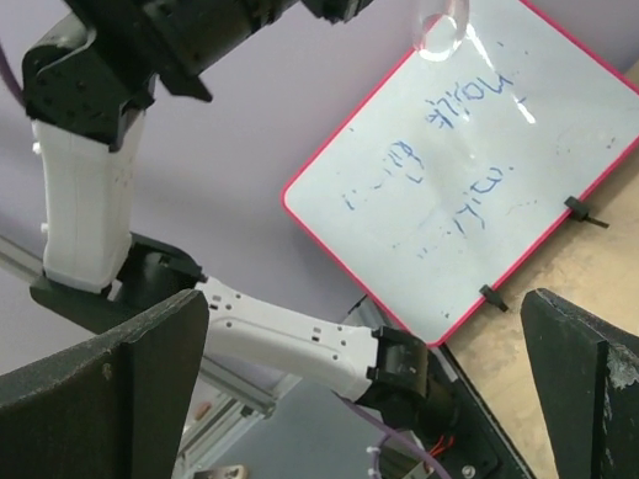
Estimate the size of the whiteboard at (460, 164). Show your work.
Physical size: about 41.3 cm
Opposite edges: (354, 278), (576, 41)
Size in pixels = sqrt((576 - 354)^2 + (278 - 41)^2) = 325 px
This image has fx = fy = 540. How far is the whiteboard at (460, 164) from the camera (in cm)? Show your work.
Distance from the camera = focal length * physical size / size in pixels = 540 * 41.3 / 325 = 68.6 cm
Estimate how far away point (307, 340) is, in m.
0.524
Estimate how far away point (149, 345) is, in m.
0.111
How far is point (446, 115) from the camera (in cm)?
69.8
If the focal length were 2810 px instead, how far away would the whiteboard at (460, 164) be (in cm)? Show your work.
Distance from the camera = focal length * physical size / size in pixels = 2810 * 41.3 / 325 = 357.1 cm
